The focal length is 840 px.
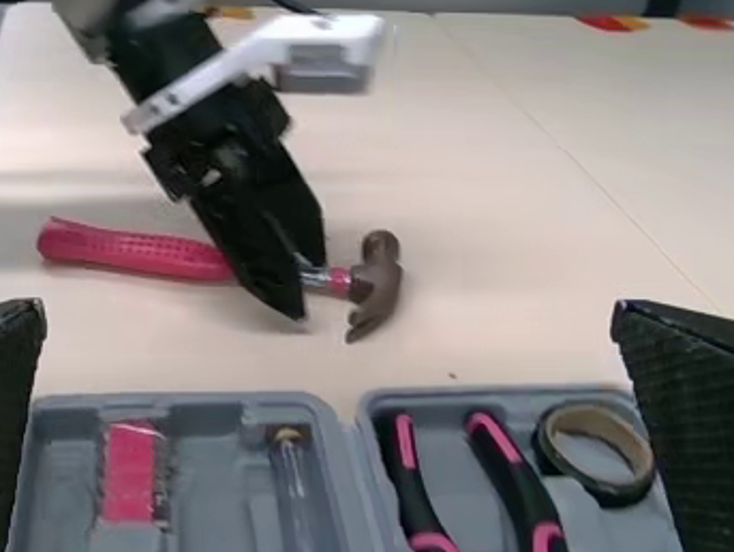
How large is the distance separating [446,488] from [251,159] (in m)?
0.155

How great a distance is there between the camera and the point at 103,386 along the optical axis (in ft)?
1.098

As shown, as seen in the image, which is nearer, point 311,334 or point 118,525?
point 118,525

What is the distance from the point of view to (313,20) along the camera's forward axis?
34.0 centimetres

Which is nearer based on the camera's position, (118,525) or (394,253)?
(118,525)

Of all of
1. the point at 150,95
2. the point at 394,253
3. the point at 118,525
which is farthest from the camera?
the point at 394,253

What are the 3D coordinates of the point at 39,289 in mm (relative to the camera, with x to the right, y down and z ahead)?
(-156, 6, 380)

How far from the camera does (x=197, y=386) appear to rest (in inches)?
13.48

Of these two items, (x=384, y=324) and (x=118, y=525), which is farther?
(x=384, y=324)

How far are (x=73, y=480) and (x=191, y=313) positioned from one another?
0.111 m

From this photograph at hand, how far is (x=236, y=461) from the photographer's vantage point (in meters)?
0.302

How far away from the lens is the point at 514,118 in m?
0.625

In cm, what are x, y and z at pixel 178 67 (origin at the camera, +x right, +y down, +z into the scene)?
(-8.0, -8.9, 34.5)

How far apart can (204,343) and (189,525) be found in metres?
0.104

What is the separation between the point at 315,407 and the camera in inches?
12.32

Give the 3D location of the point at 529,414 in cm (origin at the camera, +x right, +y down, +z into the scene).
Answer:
(6.1, 5.3, 33.2)

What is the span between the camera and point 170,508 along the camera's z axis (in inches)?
10.99

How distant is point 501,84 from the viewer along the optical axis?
68.8 cm

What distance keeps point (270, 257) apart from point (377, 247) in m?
0.065

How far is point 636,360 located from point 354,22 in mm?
265

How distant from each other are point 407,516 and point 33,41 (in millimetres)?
505

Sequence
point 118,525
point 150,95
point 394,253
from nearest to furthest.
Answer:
point 118,525 < point 150,95 < point 394,253

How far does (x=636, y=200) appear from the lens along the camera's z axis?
54.3 cm
